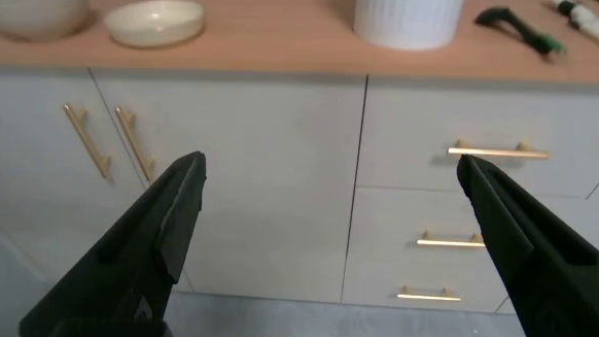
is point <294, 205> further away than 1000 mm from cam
No.
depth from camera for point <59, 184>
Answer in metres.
About 0.612 m.
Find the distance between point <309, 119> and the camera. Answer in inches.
About 18.1 in.
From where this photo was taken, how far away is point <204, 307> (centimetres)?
About 92.8 cm.
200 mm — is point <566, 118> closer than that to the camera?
No.
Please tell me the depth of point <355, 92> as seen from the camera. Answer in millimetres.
About 425 mm.
